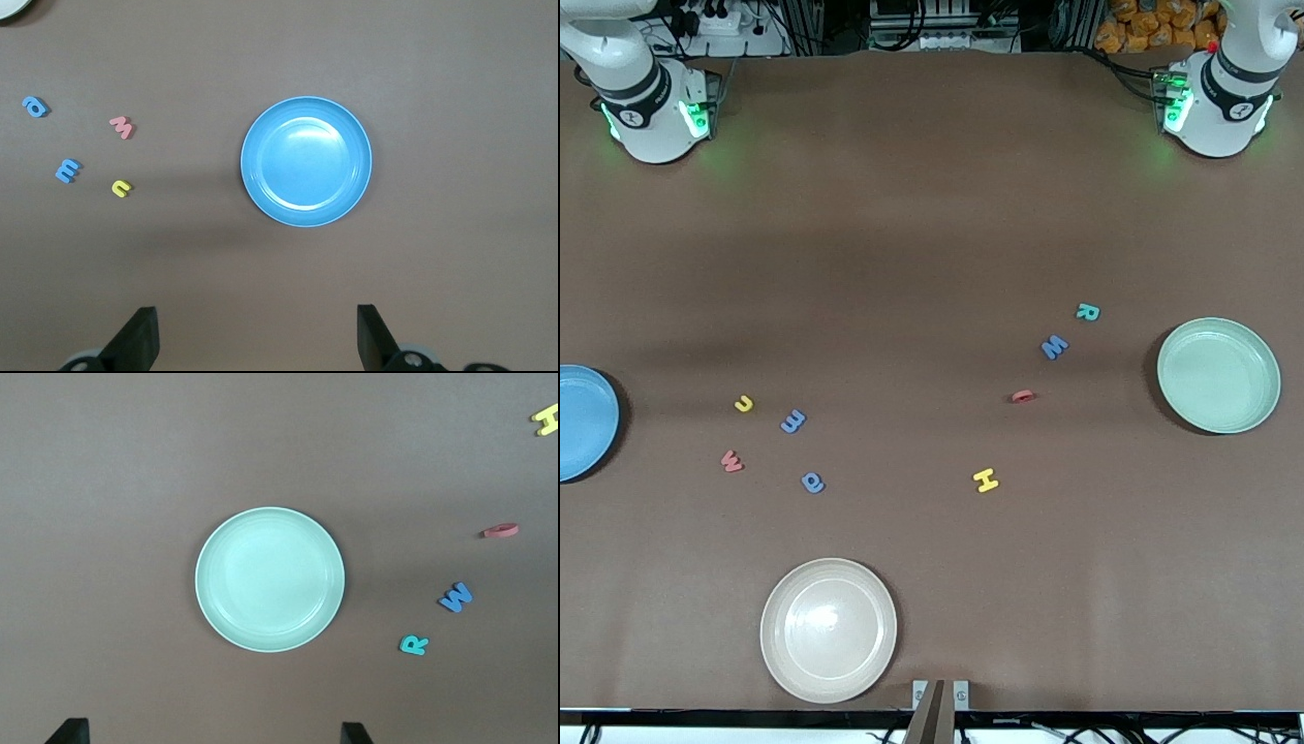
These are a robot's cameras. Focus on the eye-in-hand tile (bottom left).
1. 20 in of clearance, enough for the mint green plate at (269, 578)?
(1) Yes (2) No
(1)
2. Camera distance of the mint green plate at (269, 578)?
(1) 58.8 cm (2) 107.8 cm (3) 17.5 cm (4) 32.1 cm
(1)
